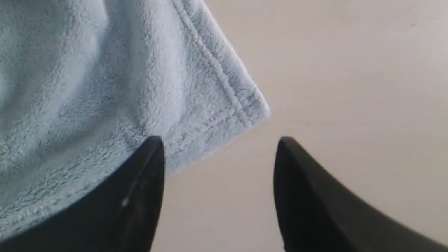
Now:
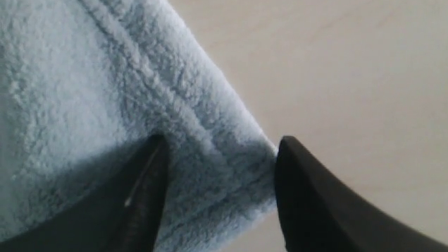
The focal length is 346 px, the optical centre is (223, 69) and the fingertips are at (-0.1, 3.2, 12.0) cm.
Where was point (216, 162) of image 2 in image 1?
[230, 93]
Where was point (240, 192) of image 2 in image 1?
[241, 110]
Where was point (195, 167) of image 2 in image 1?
[220, 95]
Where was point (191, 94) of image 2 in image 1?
[220, 56]
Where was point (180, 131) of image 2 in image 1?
[214, 74]
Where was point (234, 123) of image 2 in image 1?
[239, 73]
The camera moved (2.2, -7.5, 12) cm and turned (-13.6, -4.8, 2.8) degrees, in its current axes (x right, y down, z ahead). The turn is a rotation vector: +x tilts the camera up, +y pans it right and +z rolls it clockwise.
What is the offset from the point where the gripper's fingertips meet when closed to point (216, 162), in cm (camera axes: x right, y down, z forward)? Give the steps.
In image 1: (230, 93)
Lens distortion: small
With the camera's turn undone = (230, 93) rotated by (13.6, 4.8, -2.8) degrees = (259, 9)
Parallax in y = 9 - 162 = -153 px
Pixels from centre = 9 - 69 = -60 px
Depth = (focal length * move down - pixels from centre * move ahead) / parallax = (346 * (-7.5) - (-60) * 12) / (-153) = (-2595 - (-720)) / (-153) = -1875 / (-153) = 12.3 cm
Right of the camera = (x - centre x) * depth / focal length = (216 - 223) * 12.3 / 346 = -0.2 cm
Down from the camera = (y - centre y) * depth / focal length = (162 - 69) * 12.3 / 346 = 3.3 cm
From the fingertips = (right, down, depth) - fingertips = (-0.2, 3.3, 12.3) - (-0.1, 3.2, 12.0) = (-0.1, 0.1, 0.3) cm
Between the fingers? yes
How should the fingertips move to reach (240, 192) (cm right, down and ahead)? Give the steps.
In image 1: (241, 110)
Lens distortion: small
With the camera's turn undone = (241, 110) rotated by (13.6, 4.8, -2.8) degrees = (270, 26)
Parallax in y = 26 - 192 = -166 px
Pixels from centre = 26 - 69 = -43 px
Depth = (focal length * move down - pixels from centre * move ahead) / parallax = (346 * (-7.5) - (-43) * 12) / (-166) = (-2595 - (-516)) / (-166) = -2079 / (-166) = 12.5 cm
Right of the camera = (x - centre x) * depth / focal length = (240 - 223) * 12.5 / 346 = 0.6 cm
Down from the camera = (y - centre y) * depth / focal length = (192 - 69) * 12.5 / 346 = 4.4 cm
From the fingertips = (right, down, depth) - fingertips = (0.6, 4.4, 12.5) - (-0.1, 3.2, 12.0) = (0.7, 1.2, 0.5) cm
Between the fingers? maybe
